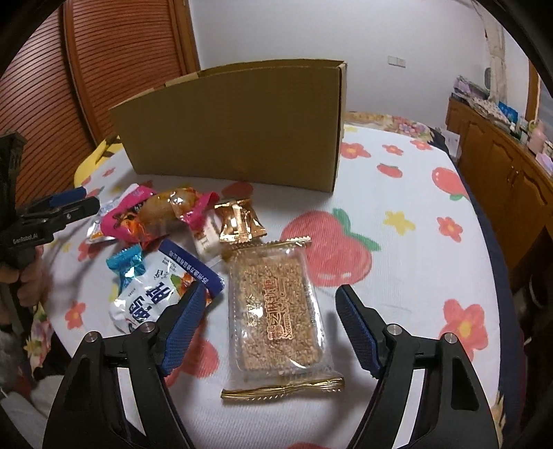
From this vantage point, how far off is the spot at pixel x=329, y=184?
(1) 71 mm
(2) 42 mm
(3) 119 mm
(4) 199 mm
4
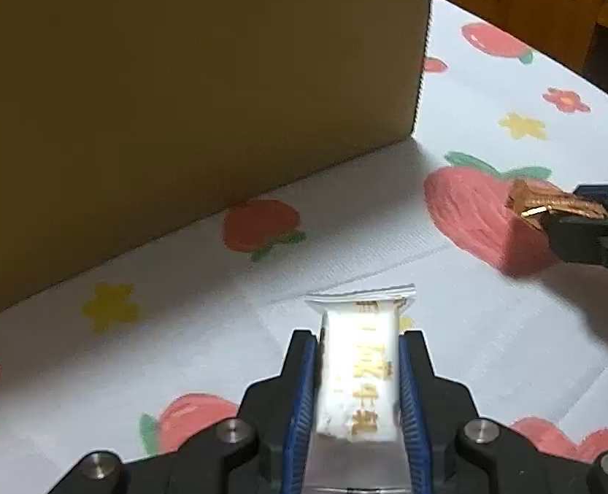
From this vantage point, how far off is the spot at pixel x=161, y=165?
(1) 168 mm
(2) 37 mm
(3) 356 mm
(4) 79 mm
1
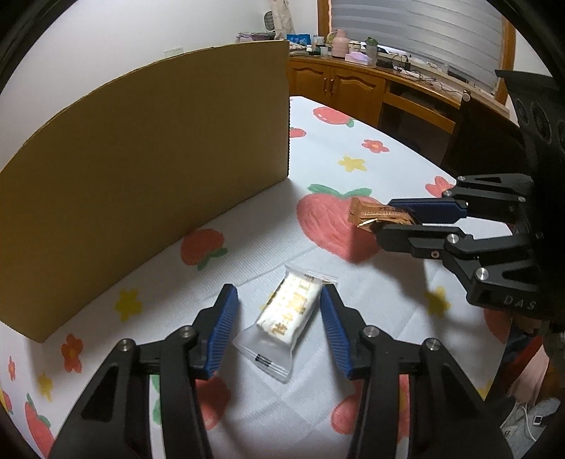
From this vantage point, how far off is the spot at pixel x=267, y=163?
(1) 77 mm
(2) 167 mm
2
